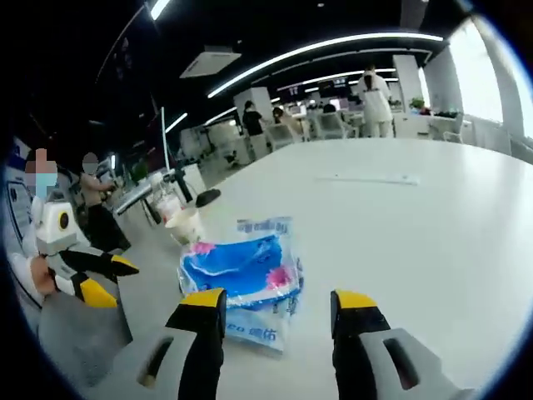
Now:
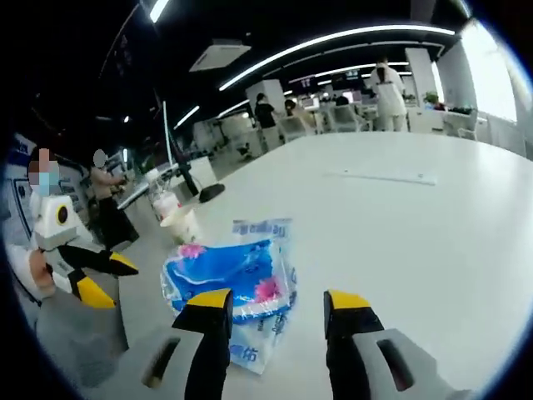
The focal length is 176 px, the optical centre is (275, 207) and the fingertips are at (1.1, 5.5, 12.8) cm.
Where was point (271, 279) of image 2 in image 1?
[280, 268]
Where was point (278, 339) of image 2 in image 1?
[292, 319]
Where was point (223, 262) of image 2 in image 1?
[234, 255]
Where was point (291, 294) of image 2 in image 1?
[299, 280]
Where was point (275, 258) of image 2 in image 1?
[283, 249]
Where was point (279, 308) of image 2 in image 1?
[290, 292]
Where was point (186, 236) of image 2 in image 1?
[191, 236]
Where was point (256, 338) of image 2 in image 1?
[273, 320]
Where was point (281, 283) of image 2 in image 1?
[290, 271]
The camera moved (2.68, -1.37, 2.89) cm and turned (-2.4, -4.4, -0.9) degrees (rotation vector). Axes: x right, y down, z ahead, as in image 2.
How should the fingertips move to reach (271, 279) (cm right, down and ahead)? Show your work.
In image 1: (280, 268)
Lens distortion: small
Corrected for the turn = (280, 268) rotated by (2.4, 4.4, 0.9) degrees = (293, 260)
Parallax in x = 293 − 271 = 22 px
Pixels from centre = 293 − 275 = 18 px
Depth = (focal length × move right − pixels from centre × move ahead) / parallax = (176 × 2.68 − 18 × 2.89) / 22 = (471.68 − 52.02) / 22 = 419.66 / 22 = 19.1 cm
Right of the camera ≈ -0.4 cm
Down from the camera ≈ 8.3 cm
Offset = (right, down, depth) − fingertips = (-0.4, 8.3, 19.1) − (1.1, 5.5, 12.8) = (-1.5, 2.8, 6.3) cm
Between the fingers? no
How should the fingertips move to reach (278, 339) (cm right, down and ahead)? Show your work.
In image 1: (292, 319)
Lens distortion: too large to triangulate
Estimated depth ≈ 13.6 cm
Right of the camera ≈ 0.3 cm
Down from the camera ≈ 12.8 cm
Offset = (right, down, depth) − fingertips = (0.3, 12.8, 13.6) − (1.1, 5.5, 12.8) = (-0.8, 7.3, 0.8) cm
Between the fingers? no
